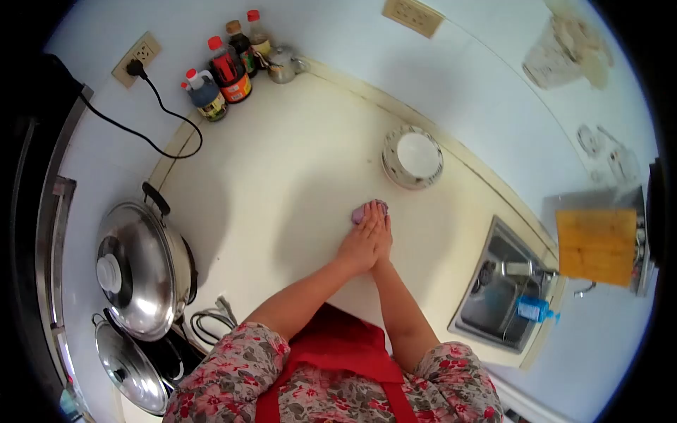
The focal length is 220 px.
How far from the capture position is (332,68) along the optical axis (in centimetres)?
59.6

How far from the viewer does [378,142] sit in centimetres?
61.2

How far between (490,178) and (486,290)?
1.737 feet

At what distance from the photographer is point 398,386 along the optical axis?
8.10 inches

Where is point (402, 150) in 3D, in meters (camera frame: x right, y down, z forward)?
(0.176, -0.160, 0.512)

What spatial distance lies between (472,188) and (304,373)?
0.71 meters

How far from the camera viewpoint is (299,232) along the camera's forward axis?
1.903 ft

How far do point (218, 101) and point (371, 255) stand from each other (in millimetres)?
572

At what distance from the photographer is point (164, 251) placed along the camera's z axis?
0.33 m

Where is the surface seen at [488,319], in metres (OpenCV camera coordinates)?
(0.747, 0.507, 0.747)

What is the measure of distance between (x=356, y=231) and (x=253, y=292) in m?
0.32

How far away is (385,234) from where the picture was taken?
53.9 centimetres

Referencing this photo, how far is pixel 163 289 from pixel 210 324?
0.814ft

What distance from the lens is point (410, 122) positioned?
1.955 ft

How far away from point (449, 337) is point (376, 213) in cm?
48.0

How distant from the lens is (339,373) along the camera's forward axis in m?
0.24

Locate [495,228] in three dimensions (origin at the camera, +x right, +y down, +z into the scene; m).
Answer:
(0.568, 0.050, 0.602)

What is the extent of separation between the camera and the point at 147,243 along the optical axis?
1.052ft
